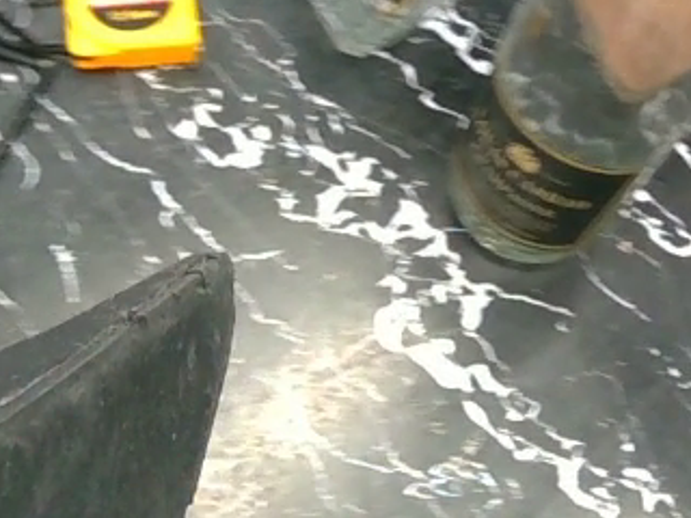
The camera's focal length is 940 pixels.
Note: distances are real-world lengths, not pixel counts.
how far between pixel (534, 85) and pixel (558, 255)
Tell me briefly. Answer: The distance is about 4.6 in.
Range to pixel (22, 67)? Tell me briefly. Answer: It's about 17.9 in away.
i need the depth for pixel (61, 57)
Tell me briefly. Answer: Maybe 17.9 in.
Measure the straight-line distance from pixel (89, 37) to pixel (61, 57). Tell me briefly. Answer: I get 0.8 in.
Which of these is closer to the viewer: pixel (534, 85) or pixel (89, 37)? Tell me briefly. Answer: Pixel (534, 85), it seems.
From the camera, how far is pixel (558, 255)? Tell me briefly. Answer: Maybe 16.9 in.
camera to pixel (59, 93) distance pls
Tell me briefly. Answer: Depth: 17.8 in.
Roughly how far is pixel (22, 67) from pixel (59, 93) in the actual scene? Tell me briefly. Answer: Looks like 0.8 in.
